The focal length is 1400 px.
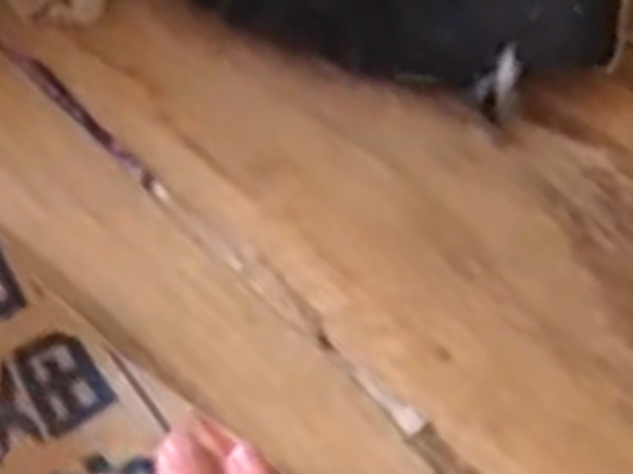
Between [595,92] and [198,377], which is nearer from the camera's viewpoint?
[198,377]

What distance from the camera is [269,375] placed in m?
0.445

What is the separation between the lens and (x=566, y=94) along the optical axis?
48.6cm

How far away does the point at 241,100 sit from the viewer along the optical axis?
19.23 inches

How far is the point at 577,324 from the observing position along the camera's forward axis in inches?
17.77

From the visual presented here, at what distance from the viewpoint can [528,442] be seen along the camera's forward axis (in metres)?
0.434

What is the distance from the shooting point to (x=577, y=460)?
0.432m

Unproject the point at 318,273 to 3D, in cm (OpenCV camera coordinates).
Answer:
(0.1, 1.2, 45.8)

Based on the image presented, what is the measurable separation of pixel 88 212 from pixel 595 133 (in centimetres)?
17.5

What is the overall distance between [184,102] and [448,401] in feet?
0.459

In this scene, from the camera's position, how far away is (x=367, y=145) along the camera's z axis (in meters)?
0.479

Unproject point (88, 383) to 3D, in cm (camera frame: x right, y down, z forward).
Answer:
(-6.9, 4.5, 42.7)

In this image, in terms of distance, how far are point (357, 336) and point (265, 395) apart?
35 mm

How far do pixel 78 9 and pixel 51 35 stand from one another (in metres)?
0.014

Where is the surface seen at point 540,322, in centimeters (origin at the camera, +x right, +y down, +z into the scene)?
(7.2, 2.7, 45.1)

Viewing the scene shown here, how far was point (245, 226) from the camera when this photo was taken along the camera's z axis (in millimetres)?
467

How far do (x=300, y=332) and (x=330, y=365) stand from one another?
15mm

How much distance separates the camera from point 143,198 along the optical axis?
46.9 centimetres

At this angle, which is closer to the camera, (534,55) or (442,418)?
(442,418)

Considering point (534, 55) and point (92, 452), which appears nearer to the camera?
point (92, 452)
